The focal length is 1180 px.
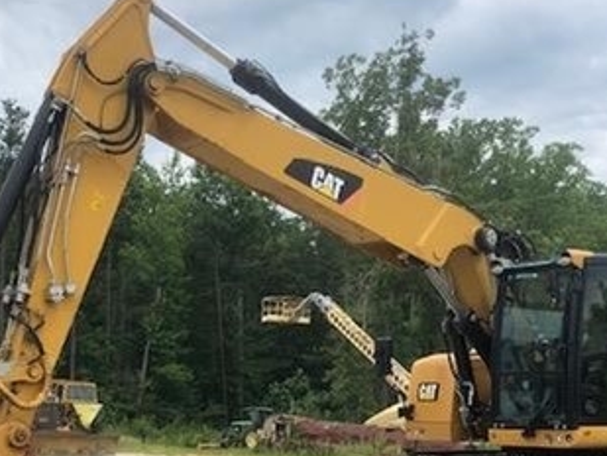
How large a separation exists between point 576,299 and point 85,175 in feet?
13.9

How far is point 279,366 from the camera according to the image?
54.2 metres

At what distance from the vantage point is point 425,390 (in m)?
11.0

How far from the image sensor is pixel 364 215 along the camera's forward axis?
32.4 feet

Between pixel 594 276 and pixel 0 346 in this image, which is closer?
pixel 0 346

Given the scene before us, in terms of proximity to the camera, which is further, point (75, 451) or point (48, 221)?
point (75, 451)

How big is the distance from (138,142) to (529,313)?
12.4ft

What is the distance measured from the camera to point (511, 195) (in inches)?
1822

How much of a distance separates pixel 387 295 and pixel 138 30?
1333 inches

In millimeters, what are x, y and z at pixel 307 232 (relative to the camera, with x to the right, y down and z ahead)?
(189, 236, 54904)

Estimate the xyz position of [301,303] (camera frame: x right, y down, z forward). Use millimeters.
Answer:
(-63, 2466, 38460)

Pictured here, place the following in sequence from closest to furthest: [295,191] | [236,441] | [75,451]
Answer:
[295,191]
[75,451]
[236,441]

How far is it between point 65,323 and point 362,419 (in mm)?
33472

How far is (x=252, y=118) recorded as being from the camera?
9.35 m

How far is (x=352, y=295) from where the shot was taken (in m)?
45.6

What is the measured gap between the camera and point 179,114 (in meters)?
8.97

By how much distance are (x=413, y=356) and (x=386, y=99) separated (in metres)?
11.1

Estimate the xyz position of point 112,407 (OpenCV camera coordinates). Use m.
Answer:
(-8.13, 7.67, 50.35)

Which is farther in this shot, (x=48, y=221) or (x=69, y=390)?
(x=69, y=390)

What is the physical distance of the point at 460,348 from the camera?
1082 centimetres

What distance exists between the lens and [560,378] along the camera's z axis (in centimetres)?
983

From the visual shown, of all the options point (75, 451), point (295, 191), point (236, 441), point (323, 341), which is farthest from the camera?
point (323, 341)

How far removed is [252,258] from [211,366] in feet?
17.8
